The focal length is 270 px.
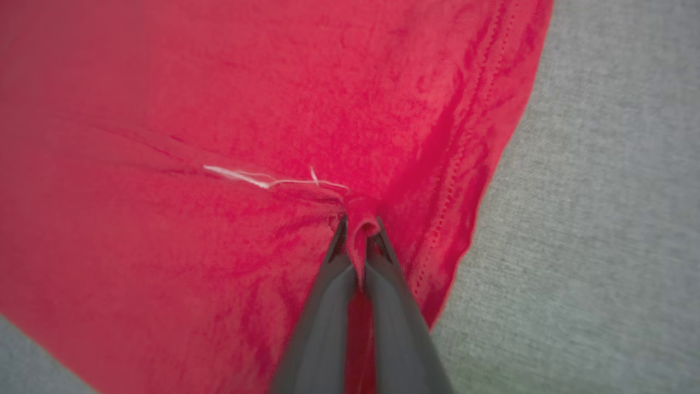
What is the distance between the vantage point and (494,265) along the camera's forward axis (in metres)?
0.089

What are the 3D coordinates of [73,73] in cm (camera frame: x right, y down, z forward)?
(-14.7, -6.5, 13.7)

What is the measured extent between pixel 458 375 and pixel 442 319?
18 mm

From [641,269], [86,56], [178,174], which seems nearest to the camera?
[641,269]

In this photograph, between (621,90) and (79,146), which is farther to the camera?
(79,146)

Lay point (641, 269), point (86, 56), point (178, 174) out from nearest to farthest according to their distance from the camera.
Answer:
point (641, 269)
point (178, 174)
point (86, 56)

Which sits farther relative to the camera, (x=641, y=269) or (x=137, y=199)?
(x=137, y=199)

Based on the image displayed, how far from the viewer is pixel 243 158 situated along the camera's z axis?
0.108 m

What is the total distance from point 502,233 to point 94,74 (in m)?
0.204

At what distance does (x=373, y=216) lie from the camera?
8.9cm

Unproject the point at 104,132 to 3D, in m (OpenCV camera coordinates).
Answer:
(-0.115, -0.029, 0.123)

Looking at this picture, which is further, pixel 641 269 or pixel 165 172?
pixel 165 172

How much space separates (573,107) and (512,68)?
0.026m

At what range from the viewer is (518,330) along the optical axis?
0.085 metres

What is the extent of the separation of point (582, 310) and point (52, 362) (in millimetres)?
208

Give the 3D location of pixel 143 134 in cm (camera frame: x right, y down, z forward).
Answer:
(-9.3, -2.7, 11.9)

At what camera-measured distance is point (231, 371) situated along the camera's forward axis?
93mm

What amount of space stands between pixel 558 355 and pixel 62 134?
0.228 m

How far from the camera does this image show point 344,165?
101mm

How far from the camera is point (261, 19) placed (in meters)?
0.121

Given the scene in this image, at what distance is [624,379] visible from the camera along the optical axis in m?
0.078

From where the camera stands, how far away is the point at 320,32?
0.371 feet

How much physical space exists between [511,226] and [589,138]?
4.3 cm
